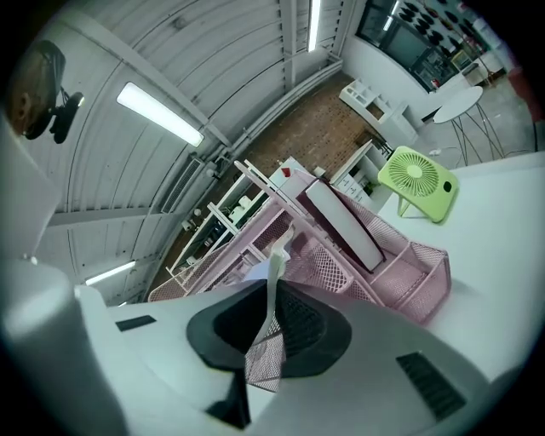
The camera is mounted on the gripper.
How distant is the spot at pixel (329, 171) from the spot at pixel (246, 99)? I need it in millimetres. 2186 millimetres
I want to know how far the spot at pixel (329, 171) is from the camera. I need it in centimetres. 247.6 centimetres
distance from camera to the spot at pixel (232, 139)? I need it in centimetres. 261.1 centimetres
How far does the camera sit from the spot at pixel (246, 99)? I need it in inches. 74.6 inches
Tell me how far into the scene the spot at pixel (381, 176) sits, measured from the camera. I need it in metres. 0.227 metres
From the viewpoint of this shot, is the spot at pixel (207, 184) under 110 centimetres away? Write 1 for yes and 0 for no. 0
